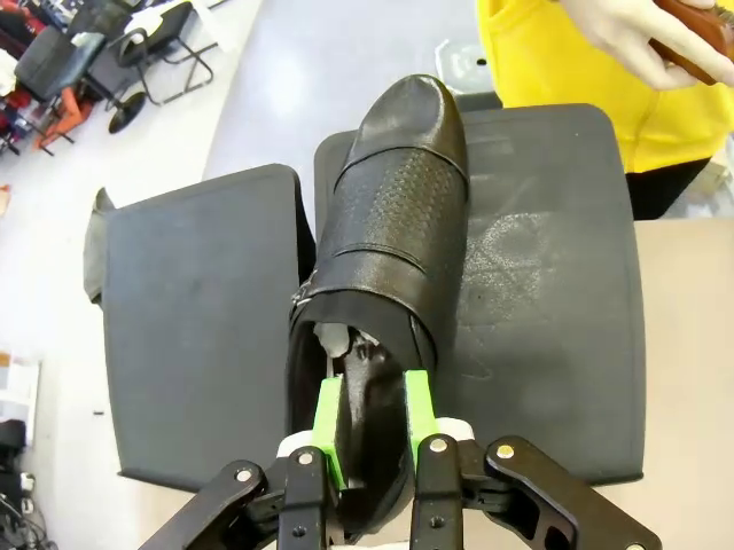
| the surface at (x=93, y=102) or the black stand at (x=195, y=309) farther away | the surface at (x=93, y=102) |
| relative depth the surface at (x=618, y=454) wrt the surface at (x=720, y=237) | -7.4cm |
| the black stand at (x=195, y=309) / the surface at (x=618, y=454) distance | 31.7cm |
